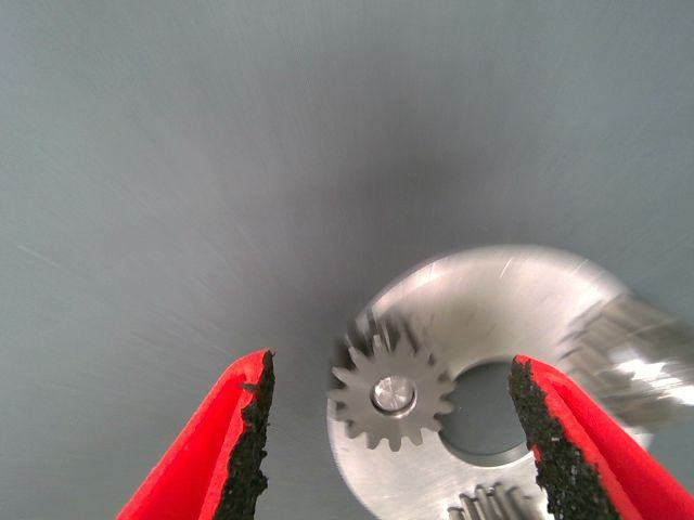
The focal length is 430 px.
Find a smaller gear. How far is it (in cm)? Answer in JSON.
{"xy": [396, 387], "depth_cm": 15.4}
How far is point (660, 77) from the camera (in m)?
0.163
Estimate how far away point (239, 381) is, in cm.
8.2
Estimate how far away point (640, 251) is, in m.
0.178
